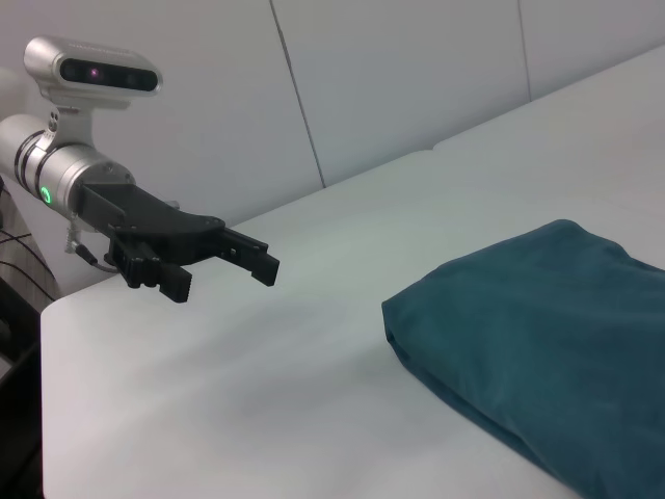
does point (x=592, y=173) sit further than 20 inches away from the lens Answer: Yes.
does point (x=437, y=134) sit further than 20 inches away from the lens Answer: Yes.
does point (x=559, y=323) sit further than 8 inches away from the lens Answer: Yes.
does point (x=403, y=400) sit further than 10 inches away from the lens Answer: Yes.
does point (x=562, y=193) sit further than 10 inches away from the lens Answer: Yes.
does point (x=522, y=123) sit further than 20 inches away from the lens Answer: Yes.
